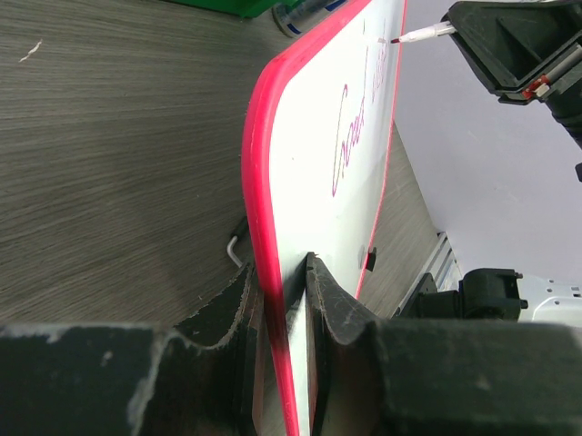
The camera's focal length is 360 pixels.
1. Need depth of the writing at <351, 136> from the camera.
Roughly 8.1 inches.
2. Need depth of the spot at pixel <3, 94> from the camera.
Roughly 8.2 inches.
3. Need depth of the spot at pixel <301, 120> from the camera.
Roughly 4.6 inches.
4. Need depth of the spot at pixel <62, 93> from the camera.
Roughly 9.3 inches.
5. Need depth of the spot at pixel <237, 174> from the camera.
Roughly 13.6 inches.
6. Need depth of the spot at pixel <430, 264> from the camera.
Roughly 28.0 inches.
